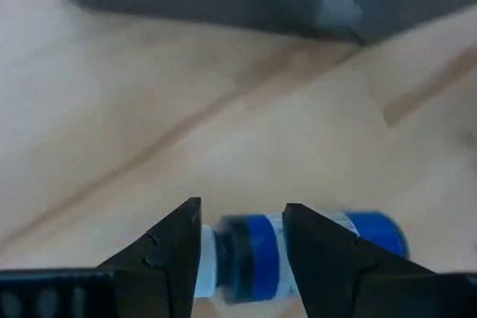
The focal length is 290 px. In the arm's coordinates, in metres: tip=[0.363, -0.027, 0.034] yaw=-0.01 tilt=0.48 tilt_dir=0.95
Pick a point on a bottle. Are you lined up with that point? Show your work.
Bottle: pixel (249, 256)
Spot straight below the gripper: (225, 204)
Gap right in the image: about 0.001 m
Gap up in the image: about -0.017 m
Image right, in the arm's axes = (cos(yaw), sin(yaw)) = (cos(-0.01), sin(-0.01)) = (1.000, -0.010)
Image up, in the arm's axes = (-sin(yaw), cos(yaw)) = (0.010, 1.000)
Move = gap right * image right + gap up * image up = 0.001 * (1.000, -0.010) + (-0.017) * (0.010, 1.000) = (0.001, -0.017) m
Goal = tip + move = (0.363, -0.027) + (0.001, -0.017) = (0.364, -0.044) m
Distance to move = sqrt(0.001^2 + (-0.017)^2) = 0.017 m
Lined up (within 0.02 m)? 0.017 < 0.02, so yes
